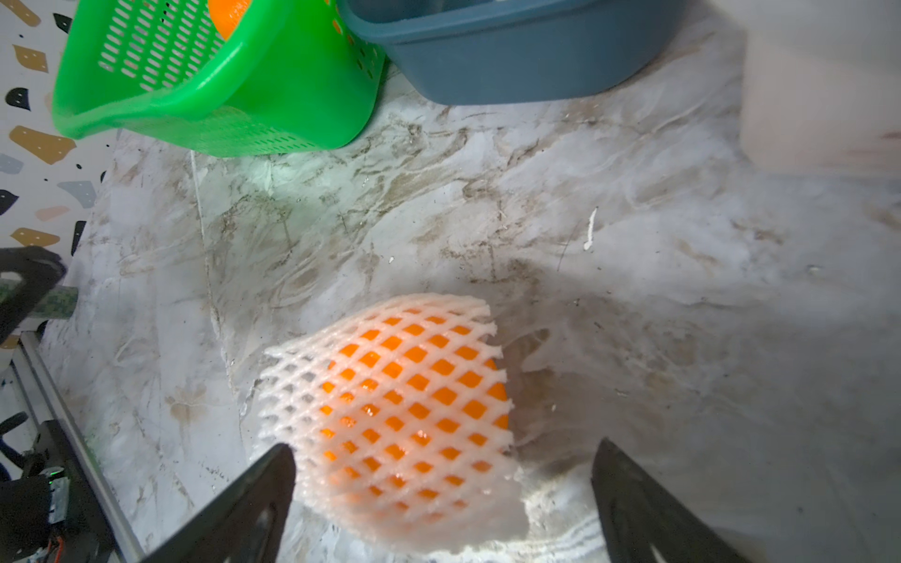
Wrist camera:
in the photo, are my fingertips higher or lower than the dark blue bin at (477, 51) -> lower
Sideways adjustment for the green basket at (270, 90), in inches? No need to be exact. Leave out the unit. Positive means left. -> 4
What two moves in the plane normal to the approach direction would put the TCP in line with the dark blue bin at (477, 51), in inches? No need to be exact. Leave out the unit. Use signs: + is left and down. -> [-1, -4]
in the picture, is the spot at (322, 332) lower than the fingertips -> no
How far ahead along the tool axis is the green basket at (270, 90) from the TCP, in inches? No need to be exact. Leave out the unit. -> 5
